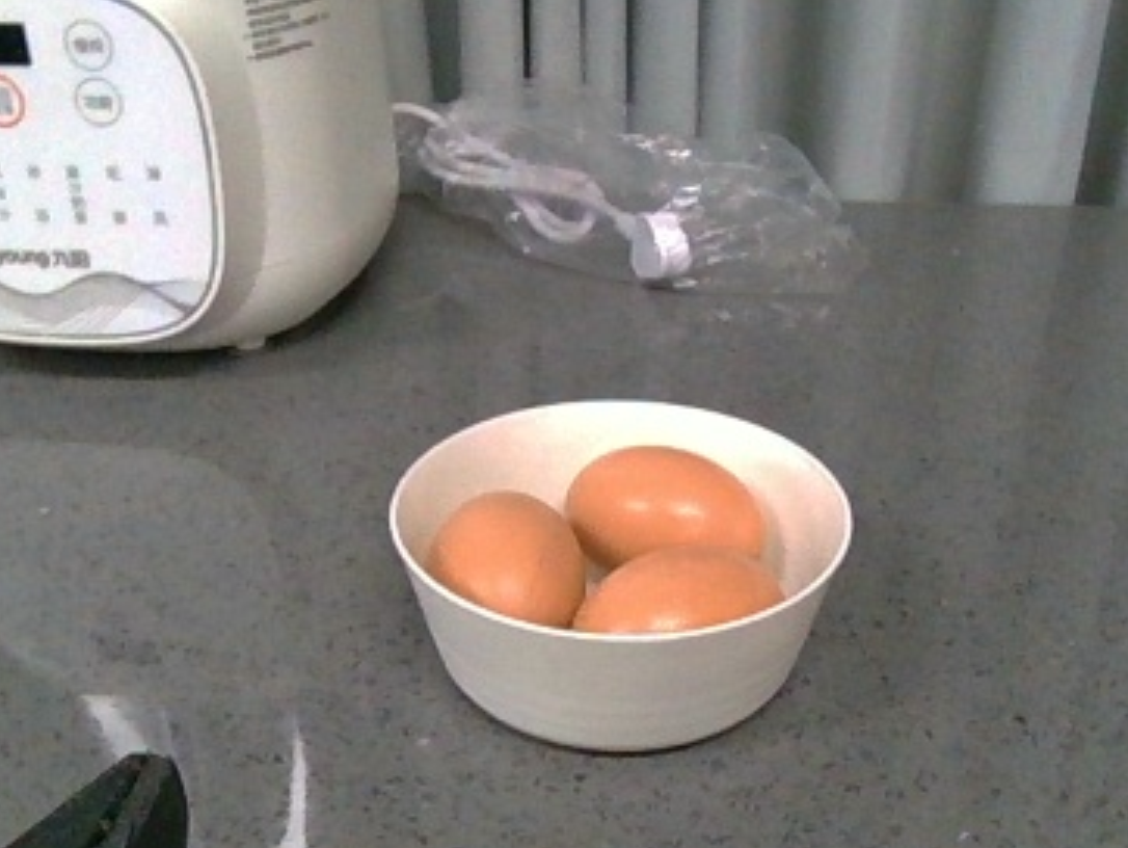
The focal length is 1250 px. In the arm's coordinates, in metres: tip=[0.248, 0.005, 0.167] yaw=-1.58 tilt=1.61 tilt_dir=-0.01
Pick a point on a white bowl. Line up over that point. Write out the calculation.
White bowl: pixel (624, 665)
Where the gripper would land: below the image
Gap right in the image ≈ 0.002 m
Gap up in the image ≈ 0.153 m
Image right, in the arm's axes = (cos(yaw), sin(yaw)) = (cos(-1.58), sin(-1.58)) = (-0.009, -1.000)
Image up, in the arm's axes = (-sin(yaw), cos(yaw)) = (1.000, -0.009)
Move = gap right × image right + gap up × image up = 0.002 × (-0.009, -1.000) + 0.153 × (1.000, -0.009) = (0.153, -0.003) m
Goal = tip + move = (0.248, 0.005) + (0.153, -0.003) = (0.401, 0.002) m
Length of the move = √(0.153² + (-0.003)²) = 0.153 m
Lined up before moving (within 0.02 m)? 0.153 ≥ 0.02, so no
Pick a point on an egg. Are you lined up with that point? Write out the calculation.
Egg: pixel (662, 506)
Where the gripper would land: below the image
Gap right in the image ≈ 0.014 m
Gap up in the image ≈ 0.225 m
Image right, in the arm's axes = (cos(yaw), sin(yaw)) = (cos(-1.58), sin(-1.58)) = (-0.009, -1.000)
Image up, in the arm's axes = (-sin(yaw), cos(yaw)) = (1.000, -0.009)
Move = gap right × image right + gap up × image up = 0.014 × (-0.009, -1.000) + 0.225 × (1.000, -0.009) = (0.225, -0.016) m
Goal = tip + move = (0.248, 0.005) + (0.225, -0.016) = (0.473, -0.011) m
Length of the move = √(0.225² + (-0.016)²) = 0.226 m
Lined up (within 0.02 m)? 0.226 ≥ 0.02, so no
